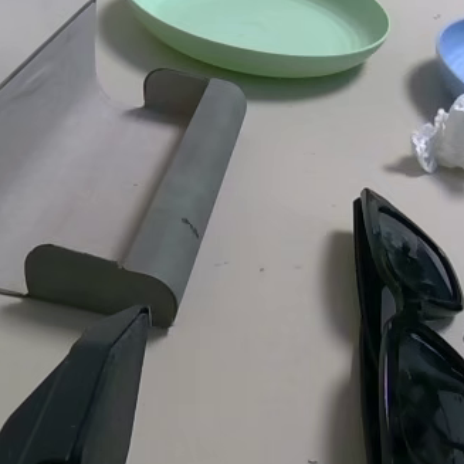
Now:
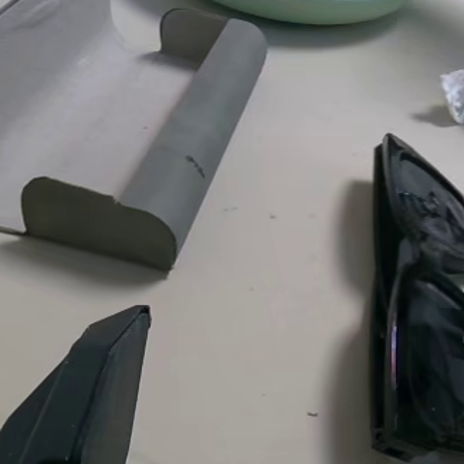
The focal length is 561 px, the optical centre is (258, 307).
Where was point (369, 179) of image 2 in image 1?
[350, 231]
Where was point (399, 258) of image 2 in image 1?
[382, 306]
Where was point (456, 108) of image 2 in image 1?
[424, 159]
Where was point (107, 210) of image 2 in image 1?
[109, 274]
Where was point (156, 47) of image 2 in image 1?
[140, 103]
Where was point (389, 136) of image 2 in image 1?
[366, 191]
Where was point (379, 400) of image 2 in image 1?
[375, 447]
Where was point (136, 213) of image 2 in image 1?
[139, 276]
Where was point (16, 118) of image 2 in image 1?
[12, 181]
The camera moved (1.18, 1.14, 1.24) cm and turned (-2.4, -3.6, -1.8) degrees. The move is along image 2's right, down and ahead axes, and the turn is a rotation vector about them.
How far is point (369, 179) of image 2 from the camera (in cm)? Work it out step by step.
Same point in image 1: (350, 231)
Lens distortion: small
Corrected for the turn = (350, 231) rotated by (2.4, 3.6, 1.8) degrees = (390, 209)
Disparity in y = 209 - 179 = 30 px
Pixels from centre = 209 - 307 = -98 px
Depth = (focal length * move down - pixels from centre * move ahead) / disparity = (561 * 1.14 - (-98) * 1.24) / 30 = (639.54 - (-121.52)) / 30 = 761.06 / 30 = 25.4 cm
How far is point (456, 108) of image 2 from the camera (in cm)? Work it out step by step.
Same point in image 1: (424, 159)
Lens distortion: small
Corrected for the turn = (424, 159) rotated by (2.4, 3.6, 1.8) degrees = (471, 136)
Disparity in y = 136 - 108 = 28 px
Pixels from centre = 136 - 307 = -171 px
Depth = (focal length * move down - pixels from centre * move ahead) / disparity = (561 * 1.14 - (-171) * 1.24) / 28 = (639.54 - (-212.04)) / 28 = 851.58 / 28 = 30.4 cm
